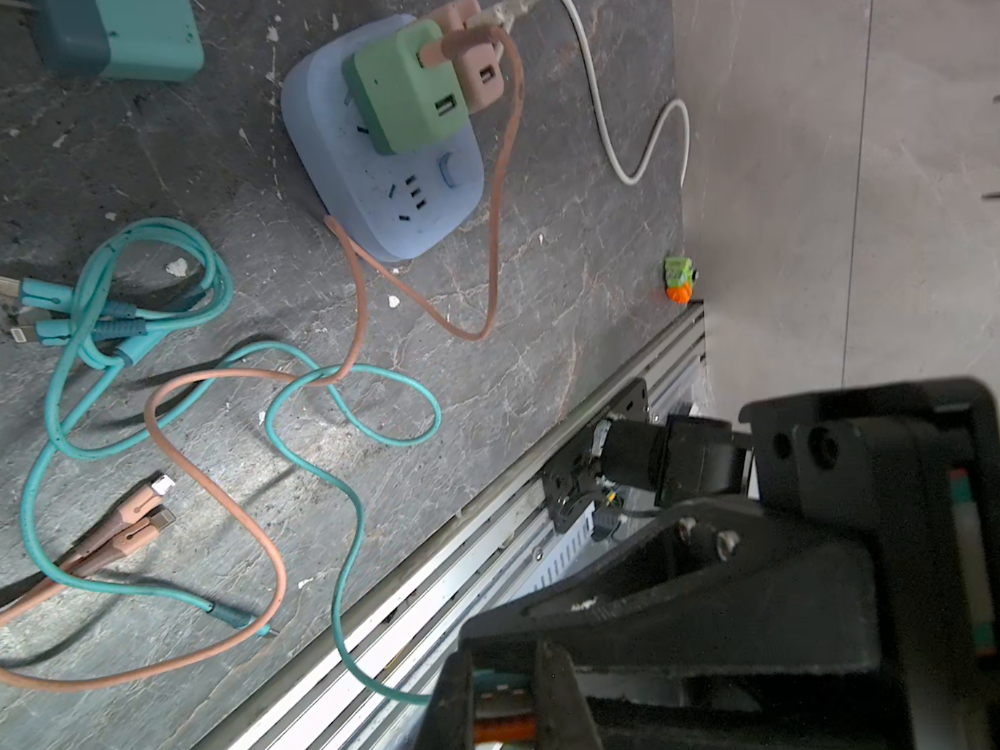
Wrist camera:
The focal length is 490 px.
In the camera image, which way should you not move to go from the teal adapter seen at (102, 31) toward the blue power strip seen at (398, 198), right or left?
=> left
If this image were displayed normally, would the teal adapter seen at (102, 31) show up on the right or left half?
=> left
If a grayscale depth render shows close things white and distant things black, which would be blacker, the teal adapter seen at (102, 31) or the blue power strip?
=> the blue power strip
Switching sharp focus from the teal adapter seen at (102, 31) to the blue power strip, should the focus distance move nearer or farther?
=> farther
